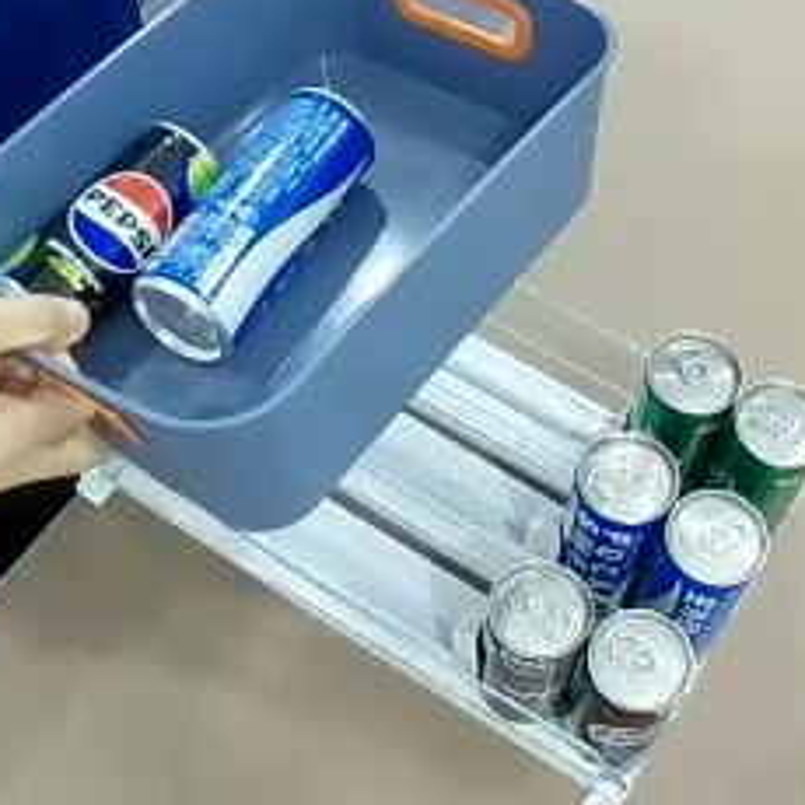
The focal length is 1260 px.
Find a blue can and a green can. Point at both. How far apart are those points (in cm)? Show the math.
Blue can: at (313, 145), depth: about 55.3 cm
Green can: at (778, 435), depth: about 62.2 cm
Difference across the image: about 26.8 cm
Depth difference = 62.2 - 55.3 = 6.9 cm
Distance = sqrt(difference across the image^2 + depth difference^2) = sqrt(26.8^2 + 6.9^2) = 27.7 cm
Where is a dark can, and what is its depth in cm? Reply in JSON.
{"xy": [110, 232], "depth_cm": 53.9}
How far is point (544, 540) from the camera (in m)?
0.75
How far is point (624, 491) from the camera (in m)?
0.61
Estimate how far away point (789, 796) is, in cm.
67.7
